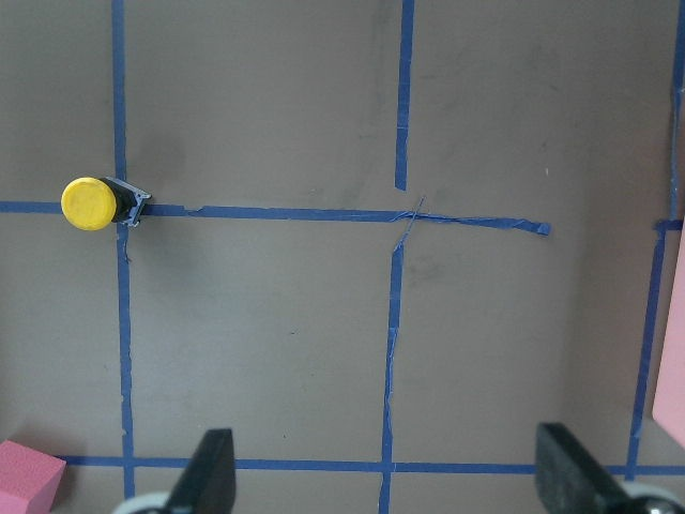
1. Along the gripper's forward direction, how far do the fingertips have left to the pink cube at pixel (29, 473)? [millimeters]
255
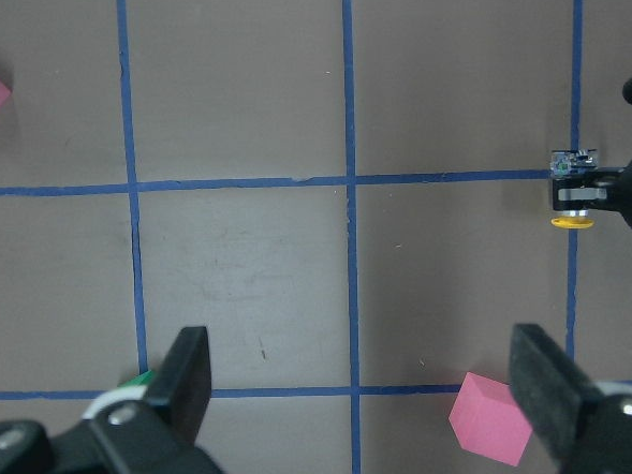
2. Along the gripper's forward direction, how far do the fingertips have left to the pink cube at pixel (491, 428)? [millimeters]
303
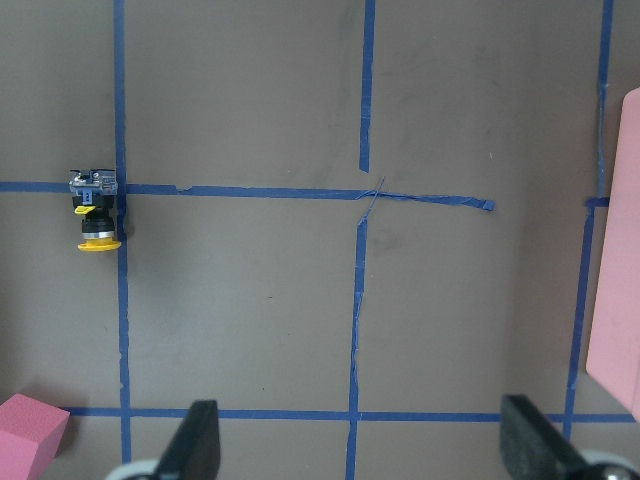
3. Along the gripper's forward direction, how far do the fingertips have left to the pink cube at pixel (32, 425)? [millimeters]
274
